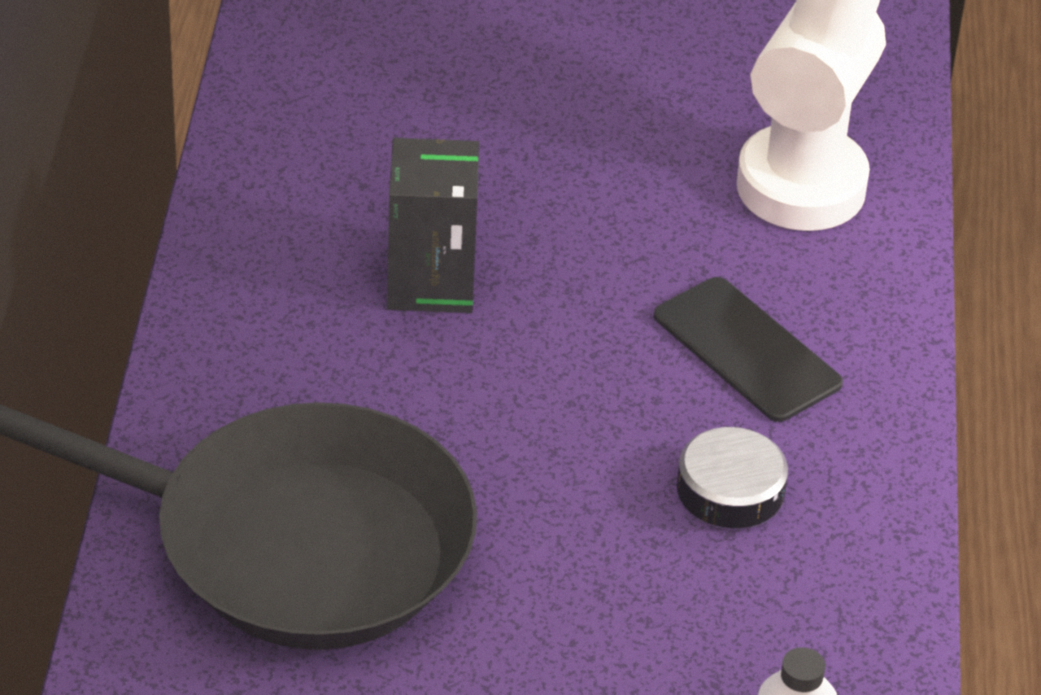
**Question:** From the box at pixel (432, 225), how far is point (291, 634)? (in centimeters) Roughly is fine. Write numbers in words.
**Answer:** Forty-one centimetres.

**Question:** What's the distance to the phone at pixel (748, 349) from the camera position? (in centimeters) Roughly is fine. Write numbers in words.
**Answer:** Two hundred fifty-seven centimetres.

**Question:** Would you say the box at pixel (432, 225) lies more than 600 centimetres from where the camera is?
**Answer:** No.

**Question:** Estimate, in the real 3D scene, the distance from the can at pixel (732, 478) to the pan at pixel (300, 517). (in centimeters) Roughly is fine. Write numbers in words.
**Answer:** Thirty-four centimetres.

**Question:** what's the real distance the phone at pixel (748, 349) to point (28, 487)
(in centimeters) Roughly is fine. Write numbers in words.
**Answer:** Seventy centimetres.

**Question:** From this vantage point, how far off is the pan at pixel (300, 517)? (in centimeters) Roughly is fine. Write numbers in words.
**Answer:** Two hundred forty-two centimetres.

